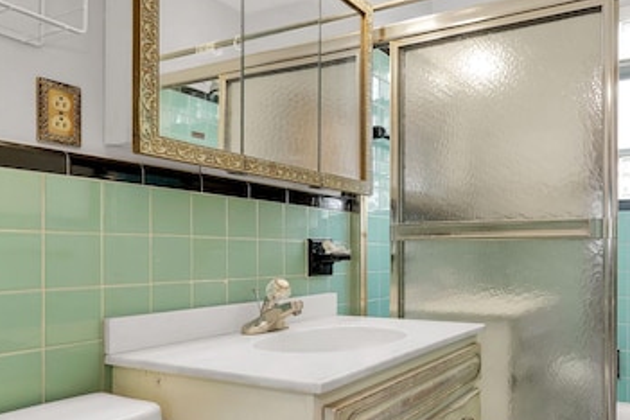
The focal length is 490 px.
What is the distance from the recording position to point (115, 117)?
1.16 meters

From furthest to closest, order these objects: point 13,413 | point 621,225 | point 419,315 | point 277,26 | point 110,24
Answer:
point 621,225 → point 419,315 → point 277,26 → point 110,24 → point 13,413

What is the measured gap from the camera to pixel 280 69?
1537 millimetres

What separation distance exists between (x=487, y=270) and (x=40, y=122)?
1.36 meters

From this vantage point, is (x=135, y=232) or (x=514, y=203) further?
(x=514, y=203)

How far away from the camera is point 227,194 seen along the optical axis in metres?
1.42

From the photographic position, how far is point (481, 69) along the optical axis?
1777mm

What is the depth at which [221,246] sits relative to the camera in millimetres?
1394

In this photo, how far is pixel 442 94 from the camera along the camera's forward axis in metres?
1.87

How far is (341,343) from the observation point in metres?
1.43

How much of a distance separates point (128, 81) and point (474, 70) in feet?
3.93

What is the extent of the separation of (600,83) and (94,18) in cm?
142

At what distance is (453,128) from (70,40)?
1221 millimetres

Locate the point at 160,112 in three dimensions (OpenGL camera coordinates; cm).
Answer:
(-32, 21, -118)

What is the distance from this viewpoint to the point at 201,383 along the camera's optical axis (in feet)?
3.14

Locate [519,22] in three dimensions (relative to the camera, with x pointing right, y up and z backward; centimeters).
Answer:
(74, 67, -168)

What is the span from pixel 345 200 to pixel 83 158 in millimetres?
933

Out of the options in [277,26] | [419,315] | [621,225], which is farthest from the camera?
[621,225]

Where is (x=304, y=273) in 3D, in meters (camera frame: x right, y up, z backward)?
(-0.02, -0.22, -1.65)

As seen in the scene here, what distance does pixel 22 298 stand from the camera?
3.35 feet

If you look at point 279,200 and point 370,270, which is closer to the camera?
point 279,200

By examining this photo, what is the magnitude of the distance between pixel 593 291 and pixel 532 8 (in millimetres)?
1004

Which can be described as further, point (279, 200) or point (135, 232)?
point (279, 200)
